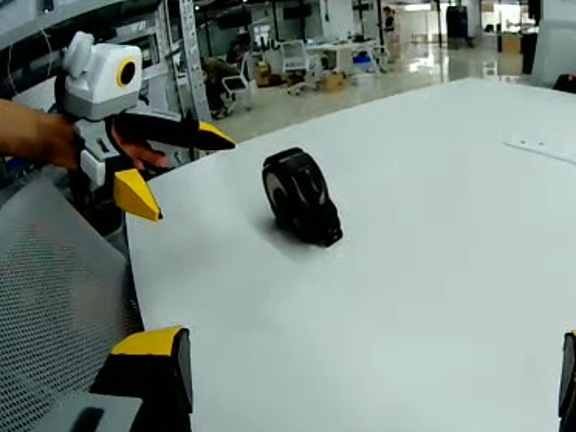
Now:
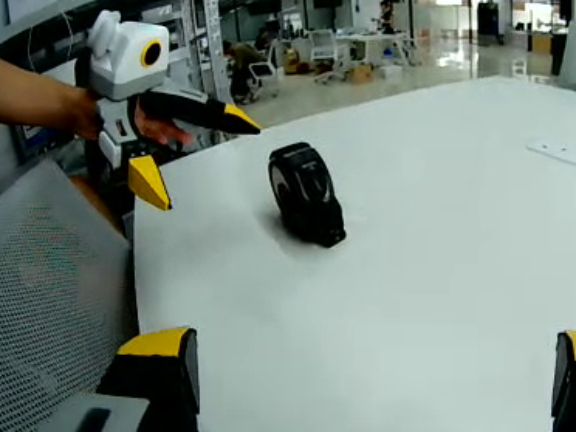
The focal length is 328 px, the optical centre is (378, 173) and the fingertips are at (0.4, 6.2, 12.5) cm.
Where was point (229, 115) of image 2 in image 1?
[204, 132]
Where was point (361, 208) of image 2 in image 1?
[352, 211]
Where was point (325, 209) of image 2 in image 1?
[321, 211]
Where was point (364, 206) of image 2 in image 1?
[354, 209]
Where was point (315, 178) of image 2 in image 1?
[311, 181]
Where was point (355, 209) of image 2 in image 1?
[348, 211]
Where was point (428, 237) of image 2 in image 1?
[421, 232]
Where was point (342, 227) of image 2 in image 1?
[339, 227]
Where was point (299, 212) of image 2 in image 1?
[295, 216]
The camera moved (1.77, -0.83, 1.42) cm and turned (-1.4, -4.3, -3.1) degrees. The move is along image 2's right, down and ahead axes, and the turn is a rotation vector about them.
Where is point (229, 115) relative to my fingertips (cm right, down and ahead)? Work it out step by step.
Match in image 1: (204, 132)
Lens distortion: too large to triangulate
Estimated depth ≈ 27.9 cm
Right of the camera ≈ -13.8 cm
Down from the camera ≈ -5.4 cm
Offset = (right, down, depth) − fingertips = (-13.8, -5.4, 27.9) − (0.4, 6.2, 12.5) = (-14.2, -11.6, 15.4) cm
Between the fingers? no
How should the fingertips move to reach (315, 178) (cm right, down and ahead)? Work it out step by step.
Match in image 1: (311, 181)
Lens distortion: small
Without the rotation = (311, 181) rotated by (1.4, 4.3, 3.1) degrees = (336, 170)
Disparity in x = 336 − 315 = 21 px
Pixels from centre = 336 − 378 = -42 px
Depth = (focal length × move right − pixels from centre × move ahead) / disparity = (328 × 1.77 − (-42) × 1.42) / 21 = (580.56 − (-59.64)) / 21 = 640.2 / 21 = 30.5 cm
Right of the camera = (x − centre x) × depth / focal length = (315 − 378) × 30.5 / 328 = -5.9 cm
Down from the camera = (y − centre y) × depth / focal length = (178 − 173) × 30.5 / 328 = 0.5 cm
Offset = (right, down, depth) − fingertips = (-5.9, 0.5, 30.5) − (0.4, 6.2, 12.5) = (-6.3, -5.7, 18.0) cm
Between the fingers? no
